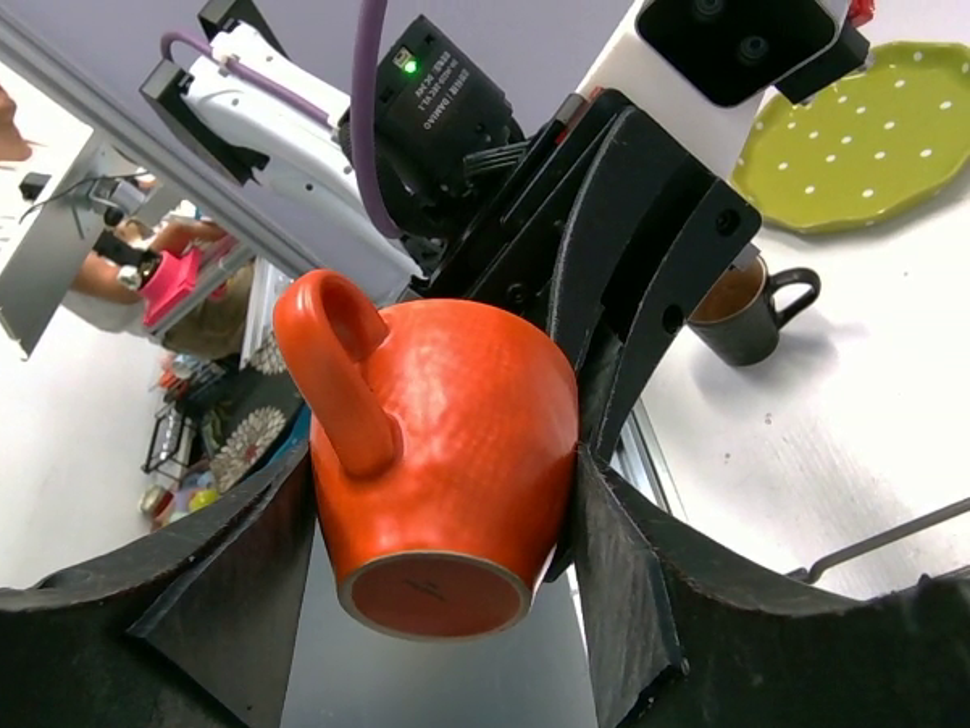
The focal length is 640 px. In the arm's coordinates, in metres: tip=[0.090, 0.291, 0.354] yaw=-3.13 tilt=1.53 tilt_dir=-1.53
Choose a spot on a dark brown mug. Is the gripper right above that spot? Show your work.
Dark brown mug: pixel (738, 322)
Where the gripper would land: (443, 462)
Error right in the image ≈ 0.033 m
Error up in the image ≈ 0.233 m
Image right, in the arm's axes = (cos(yaw), sin(yaw)) = (cos(-3.13), sin(-3.13)) = (-1.000, -0.012)
Image up, in the arm's axes = (-sin(yaw), cos(yaw)) = (0.012, -1.000)
Move = error right × image right + error up × image up = 0.033 × (-1.000, -0.012) + 0.233 × (0.012, -1.000) = (-0.030, -0.233) m
New position = tip + move = (0.090, 0.291) + (-0.030, -0.233) = (0.060, 0.058) m
Length of the move = √((-0.030)² + (-0.233)²) = 0.235 m
Lined up (within 0.02 m)? 0.235 ≥ 0.02, so no
